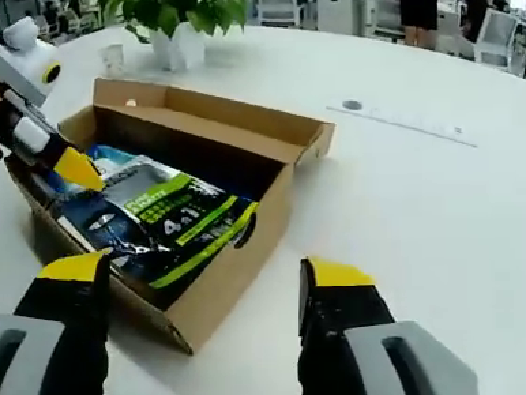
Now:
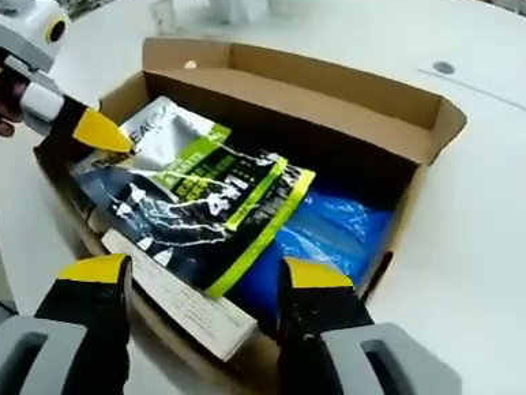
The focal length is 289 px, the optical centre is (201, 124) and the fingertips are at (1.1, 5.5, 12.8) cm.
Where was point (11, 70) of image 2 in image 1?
[8, 102]
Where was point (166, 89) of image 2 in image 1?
[111, 119]
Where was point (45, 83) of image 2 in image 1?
[36, 119]
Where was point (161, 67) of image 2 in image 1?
[107, 103]
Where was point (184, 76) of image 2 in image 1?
[125, 110]
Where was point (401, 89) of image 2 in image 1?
[299, 120]
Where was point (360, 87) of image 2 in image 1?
[267, 121]
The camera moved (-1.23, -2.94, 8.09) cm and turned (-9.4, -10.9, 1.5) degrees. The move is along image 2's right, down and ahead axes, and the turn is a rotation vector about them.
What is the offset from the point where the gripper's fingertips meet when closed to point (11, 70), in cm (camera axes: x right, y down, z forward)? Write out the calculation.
Match in image 1: (8, 102)
Lens distortion: too large to triangulate
Estimated depth ≈ 19.9 cm
Right of the camera ≈ -15.8 cm
Down from the camera ≈ -4.5 cm
From the fingertips = (right, down, depth) − fingertips = (-15.8, -4.5, 19.9) − (1.1, 5.5, 12.8) = (-16.9, -10.0, 7.1) cm
Would the fingertips close on that exact spot? no
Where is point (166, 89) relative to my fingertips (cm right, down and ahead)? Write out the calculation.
Match in image 1: (111, 119)
Lens distortion: small
Without the rotation = (111, 119) rotated by (9.4, 10.9, -1.5) degrees = (167, 74)
Parallax in y = 74 − 89 = -15 px
Pixels from centre = 74 − 124 = -50 px
Depth = (focal length × move down − pixels from centre × move ahead) ÷ parallax = (289 × (-2.94) − (-50) × 8.09) ÷ (-15) = (-849.66 − (-404.5)) ÷ (-15) = -445.16 ÷ (-15) = 29.7 cm
Right of the camera = (x − centre x) × depth ÷ focal length = (166 − 201) × 29.7 ÷ 289 = -3.6 cm
Down from the camera = (y − centre y) × depth ÷ focal length = (89 − 124) × 29.7 ÷ 289 = -3.6 cm
From the fingertips = (right, down, depth) − fingertips = (-3.6, -3.6, 29.7) − (1.1, 5.5, 12.8) = (-4.7, -9.1, 16.9) cm
Would the fingertips close on that exact spot? no
